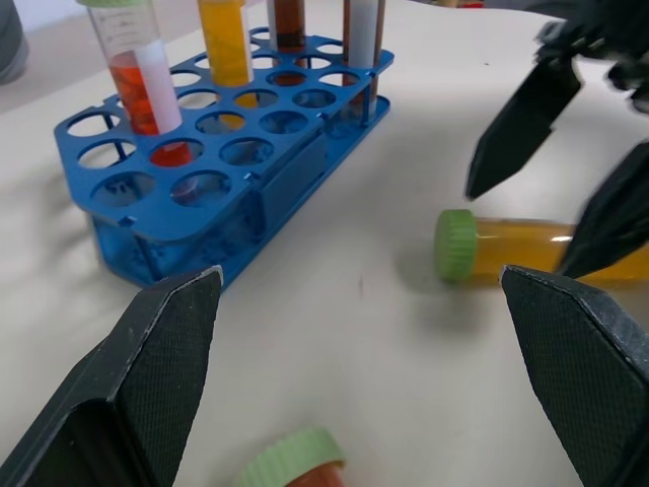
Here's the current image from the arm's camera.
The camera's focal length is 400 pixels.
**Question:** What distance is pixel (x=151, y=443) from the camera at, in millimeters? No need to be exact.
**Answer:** 64

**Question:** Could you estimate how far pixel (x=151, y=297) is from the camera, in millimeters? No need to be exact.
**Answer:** 76

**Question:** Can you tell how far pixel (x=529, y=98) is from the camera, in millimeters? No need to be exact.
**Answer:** 191

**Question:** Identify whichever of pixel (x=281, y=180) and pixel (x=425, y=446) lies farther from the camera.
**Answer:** pixel (x=281, y=180)

